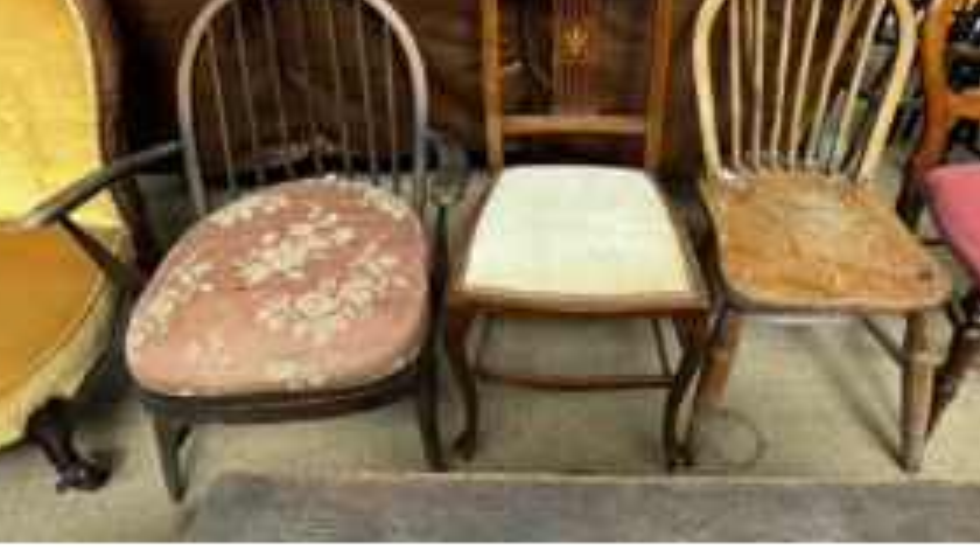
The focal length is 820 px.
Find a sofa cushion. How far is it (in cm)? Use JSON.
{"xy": [285, 296], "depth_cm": 131.0}
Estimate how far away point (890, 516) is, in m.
1.019
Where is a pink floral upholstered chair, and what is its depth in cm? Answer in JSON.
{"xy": [295, 218], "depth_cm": 146.2}
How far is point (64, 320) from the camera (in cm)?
135.4
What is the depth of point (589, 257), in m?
1.377
